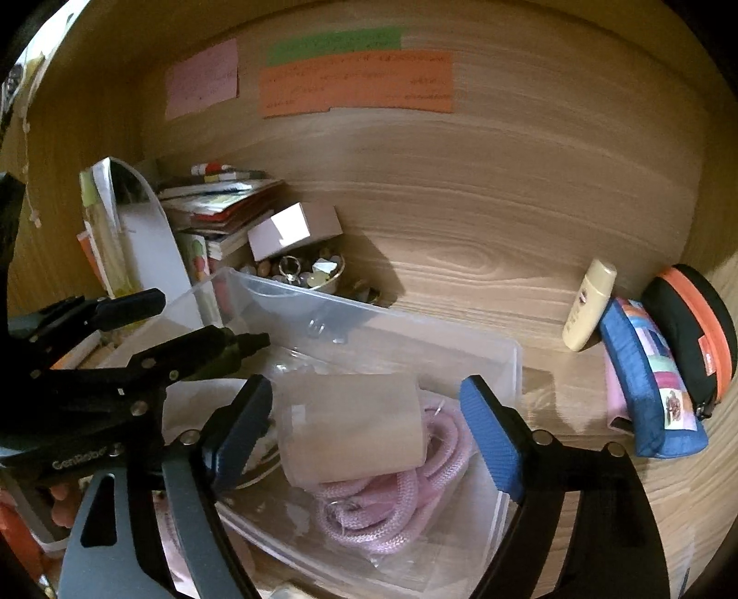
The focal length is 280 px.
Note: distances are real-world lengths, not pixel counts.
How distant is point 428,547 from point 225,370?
19.7 cm

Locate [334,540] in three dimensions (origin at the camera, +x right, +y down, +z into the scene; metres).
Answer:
(-0.018, 0.138, 0.126)

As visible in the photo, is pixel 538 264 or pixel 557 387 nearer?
pixel 557 387

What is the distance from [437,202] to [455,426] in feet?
0.68

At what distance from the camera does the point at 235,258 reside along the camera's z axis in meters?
0.27

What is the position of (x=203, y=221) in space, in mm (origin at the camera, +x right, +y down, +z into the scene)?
(-150, -79, 227)

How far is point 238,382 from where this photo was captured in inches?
6.63

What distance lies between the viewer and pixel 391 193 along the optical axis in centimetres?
27.3

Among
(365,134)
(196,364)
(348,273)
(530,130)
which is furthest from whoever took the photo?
(348,273)

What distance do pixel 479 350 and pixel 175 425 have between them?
0.20m

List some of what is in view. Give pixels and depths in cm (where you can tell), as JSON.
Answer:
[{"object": "frosted translucent cylindrical jar", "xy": [353, 426], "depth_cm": 11.7}, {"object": "black-and-orange zip case", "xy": [692, 323]}, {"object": "blue patterned pouch", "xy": [651, 383]}, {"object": "wooden desk", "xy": [461, 258], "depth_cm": 28.8}, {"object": "tilted white box", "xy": [288, 231], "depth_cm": 24.8}, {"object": "pale yellow lotion bottle", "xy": [588, 304], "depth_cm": 21.7}]

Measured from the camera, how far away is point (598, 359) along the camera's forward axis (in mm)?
235

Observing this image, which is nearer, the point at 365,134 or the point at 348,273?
the point at 365,134

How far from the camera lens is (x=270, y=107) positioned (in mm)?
247

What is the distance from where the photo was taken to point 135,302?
0.14 meters

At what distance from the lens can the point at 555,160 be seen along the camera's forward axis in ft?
0.65

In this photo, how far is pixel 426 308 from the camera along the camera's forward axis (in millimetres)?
326

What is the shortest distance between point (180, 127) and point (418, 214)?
1.156ft
